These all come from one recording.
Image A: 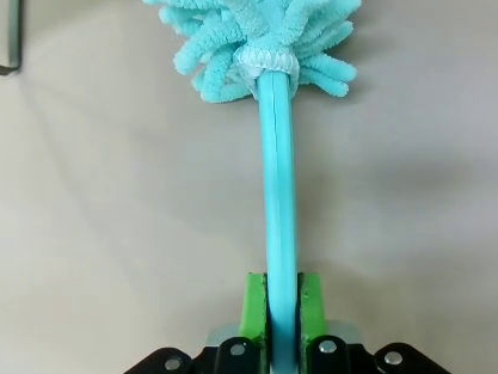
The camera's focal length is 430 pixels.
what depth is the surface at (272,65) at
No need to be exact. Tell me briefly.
13 cm or so.
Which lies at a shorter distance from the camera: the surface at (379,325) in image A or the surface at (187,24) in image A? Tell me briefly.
Going with the surface at (187,24) in image A.
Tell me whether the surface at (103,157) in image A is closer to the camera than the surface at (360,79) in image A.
no
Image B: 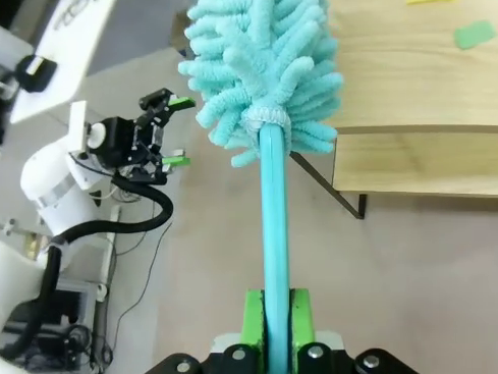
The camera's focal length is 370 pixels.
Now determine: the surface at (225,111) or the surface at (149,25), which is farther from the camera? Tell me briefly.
The more distant is the surface at (149,25).
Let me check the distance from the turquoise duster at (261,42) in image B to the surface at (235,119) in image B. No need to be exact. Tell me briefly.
It comes to 3 cm.
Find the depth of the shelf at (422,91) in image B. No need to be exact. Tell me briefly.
Approximately 25 cm.
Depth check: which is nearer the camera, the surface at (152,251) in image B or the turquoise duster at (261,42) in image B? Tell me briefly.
Closer: the turquoise duster at (261,42) in image B
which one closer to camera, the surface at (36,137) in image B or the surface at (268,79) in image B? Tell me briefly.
It looks like the surface at (268,79) in image B is nearer.
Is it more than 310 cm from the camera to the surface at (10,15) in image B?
yes
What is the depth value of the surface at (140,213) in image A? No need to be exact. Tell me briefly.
The depth is 22 cm.
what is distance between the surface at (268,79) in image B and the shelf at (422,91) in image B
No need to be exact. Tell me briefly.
I'd say 17 cm.
